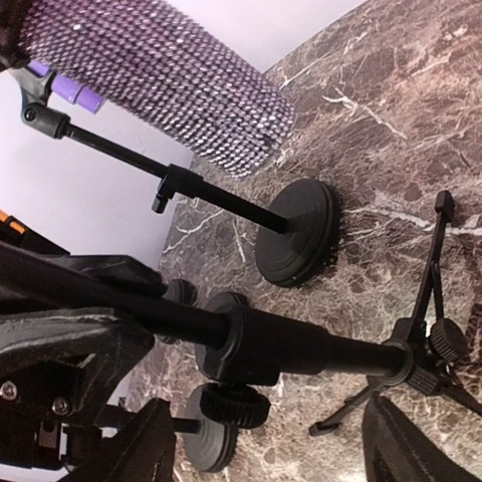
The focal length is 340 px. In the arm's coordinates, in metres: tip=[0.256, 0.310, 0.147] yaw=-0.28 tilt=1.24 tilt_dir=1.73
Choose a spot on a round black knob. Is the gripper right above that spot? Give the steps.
Round black knob: at (448, 340)
Going straight down, the gripper lands at: (269, 416)
Offset right in the picture ≈ 0.026 m
Offset up in the picture ≈ 0.029 m
Picture right, in the arm's axes = (cos(yaw), sin(yaw)) = (cos(-0.28), sin(-0.28)) = (0.961, -0.276)
Picture up, in the arm's axes = (-sin(yaw), cos(yaw)) = (0.276, 0.961)
Move = offset right · picture right + offset up · picture up = 0.026 · (0.961, -0.276) + 0.029 · (0.276, 0.961) = (0.033, 0.021) m
New position = tip + move = (0.256, 0.310) + (0.033, 0.021) = (0.289, 0.331) m
Distance to move = √(0.033² + 0.021²) = 0.039 m
Lined up (within 0.02 m)? 0.039 ≥ 0.02, so no
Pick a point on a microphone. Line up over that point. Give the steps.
Microphone: at (138, 52)
Going straight down, the gripper lands at: (269, 416)
Offset right in the picture ≈ 0.030 m, ignoring height (the point only appears left of the landing spot because of the viewpoint)
Offset up in the picture ≈ 0.080 m
Picture right, in the arm's axes = (cos(yaw), sin(yaw)) = (cos(-0.28), sin(-0.28)) = (0.961, -0.276)
Picture up, in the arm's axes = (-sin(yaw), cos(yaw)) = (0.276, 0.961)
Move = offset right · picture right + offset up · picture up = 0.030 · (0.961, -0.276) + 0.080 · (0.276, 0.961) = (0.051, 0.069) m
New position = tip + move = (0.256, 0.310) + (0.051, 0.069) = (0.307, 0.379) m
Distance to move = √(0.051² + 0.069²) = 0.086 m
Lined up before the move (within 0.02 m)? 0.086 ≥ 0.02, so no
